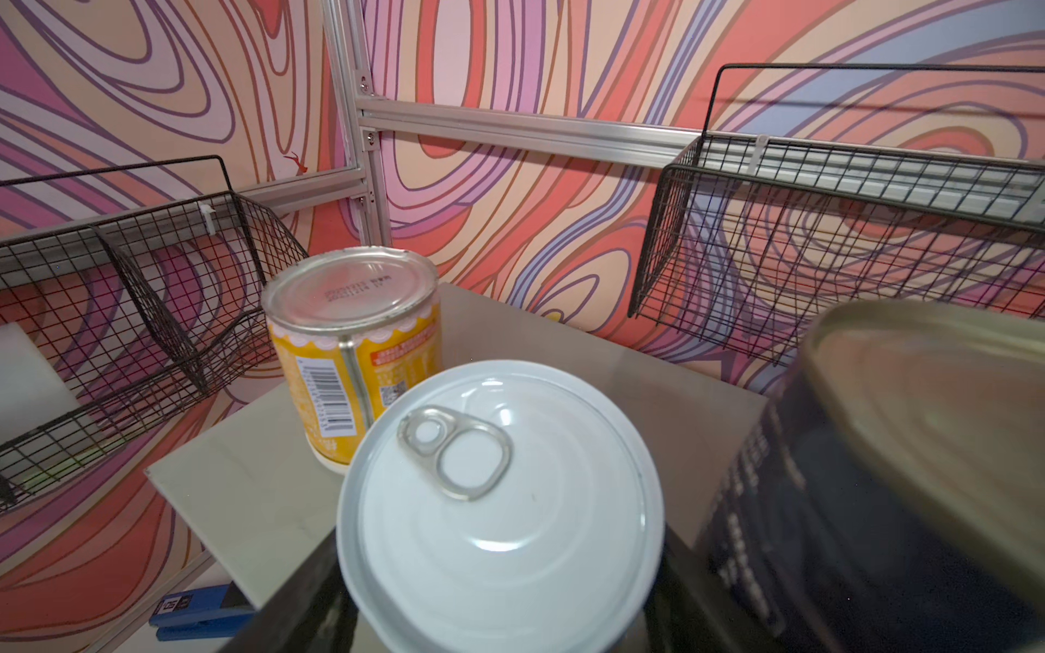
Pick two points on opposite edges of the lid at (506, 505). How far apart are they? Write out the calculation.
True size ≈ 7.4 cm
Edge pixels: (338, 507), (662, 505)
Size in pixels = √((662 - 338)² + (507 - 505)²) = 324 px
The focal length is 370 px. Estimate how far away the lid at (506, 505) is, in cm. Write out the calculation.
Depth = focal length × true size / size in pixels = 370 × 7.4 / 324 = 8.5 cm
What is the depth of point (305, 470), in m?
0.164
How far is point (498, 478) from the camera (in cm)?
9.3
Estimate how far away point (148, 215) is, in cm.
34.4
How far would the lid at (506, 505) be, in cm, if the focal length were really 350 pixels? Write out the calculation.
Depth = focal length × true size / size in pixels = 350 × 7.4 / 324 = 8.0 cm
